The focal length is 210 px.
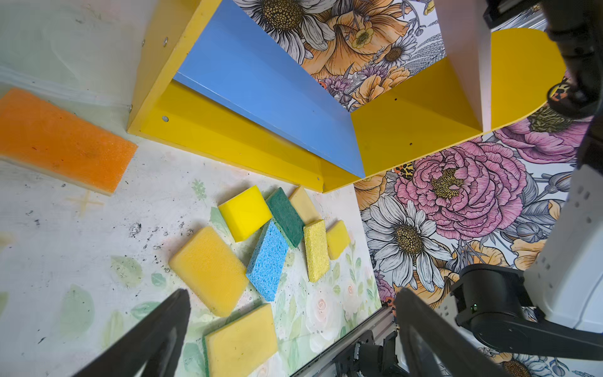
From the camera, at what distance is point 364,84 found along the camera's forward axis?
0.808 m

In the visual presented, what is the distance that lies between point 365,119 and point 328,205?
10.42 inches

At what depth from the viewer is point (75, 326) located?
0.703 ft

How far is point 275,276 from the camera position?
395 millimetres

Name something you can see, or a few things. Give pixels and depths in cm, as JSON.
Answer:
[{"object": "orange sponge", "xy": [62, 141], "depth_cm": 23.4}]

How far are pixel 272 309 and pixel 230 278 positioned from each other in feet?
0.411

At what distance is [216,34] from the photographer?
293mm

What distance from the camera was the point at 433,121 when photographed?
1.611 ft

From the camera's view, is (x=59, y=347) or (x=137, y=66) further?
(x=137, y=66)

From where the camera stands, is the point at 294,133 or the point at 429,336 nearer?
the point at 429,336

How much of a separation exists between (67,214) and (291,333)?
389 millimetres

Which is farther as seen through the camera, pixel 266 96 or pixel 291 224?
pixel 291 224

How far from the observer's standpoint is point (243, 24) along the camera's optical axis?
349 mm

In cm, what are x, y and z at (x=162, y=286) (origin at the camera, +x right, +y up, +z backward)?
(-17.3, -12.9, -28.0)

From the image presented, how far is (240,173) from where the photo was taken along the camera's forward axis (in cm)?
43.8

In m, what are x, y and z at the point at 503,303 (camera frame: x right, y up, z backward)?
(0.276, -0.150, -0.278)

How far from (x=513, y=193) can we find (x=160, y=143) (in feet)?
3.010

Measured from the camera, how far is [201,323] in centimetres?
30.1
